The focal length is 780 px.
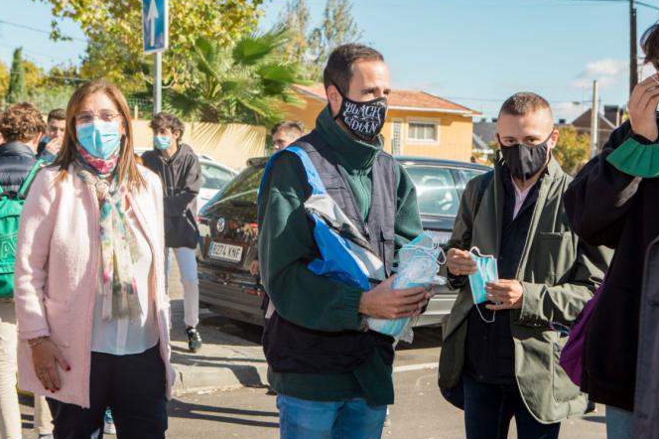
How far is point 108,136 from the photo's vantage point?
316cm

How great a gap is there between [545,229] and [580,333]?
29.9 inches

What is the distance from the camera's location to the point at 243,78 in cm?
2458

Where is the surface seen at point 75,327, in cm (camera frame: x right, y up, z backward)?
(-97, -41, -298)

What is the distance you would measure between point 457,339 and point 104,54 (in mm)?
24969

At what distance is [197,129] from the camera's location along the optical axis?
2581cm

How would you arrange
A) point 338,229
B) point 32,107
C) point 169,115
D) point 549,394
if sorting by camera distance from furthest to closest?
point 169,115 > point 32,107 > point 549,394 > point 338,229

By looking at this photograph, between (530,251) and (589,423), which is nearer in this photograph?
(530,251)

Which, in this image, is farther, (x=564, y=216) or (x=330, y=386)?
(x=564, y=216)

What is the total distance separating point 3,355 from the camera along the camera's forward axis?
439 centimetres

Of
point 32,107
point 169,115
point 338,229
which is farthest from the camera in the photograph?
point 169,115

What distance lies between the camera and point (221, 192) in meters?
7.54

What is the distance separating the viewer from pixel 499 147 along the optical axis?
3.37 meters

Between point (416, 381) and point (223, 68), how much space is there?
19.3 meters

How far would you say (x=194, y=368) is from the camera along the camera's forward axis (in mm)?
6213

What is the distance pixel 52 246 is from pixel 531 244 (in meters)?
1.89

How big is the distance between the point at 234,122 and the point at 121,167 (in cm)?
2416

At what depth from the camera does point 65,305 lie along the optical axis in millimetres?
2989

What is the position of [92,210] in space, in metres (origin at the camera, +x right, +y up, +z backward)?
(-0.93, 0.04, -3.06)

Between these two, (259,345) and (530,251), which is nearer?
(530,251)

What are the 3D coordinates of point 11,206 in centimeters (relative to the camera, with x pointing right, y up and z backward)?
(-178, 7, -437)

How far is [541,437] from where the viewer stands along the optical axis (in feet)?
10.0

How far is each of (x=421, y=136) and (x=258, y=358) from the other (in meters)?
34.0
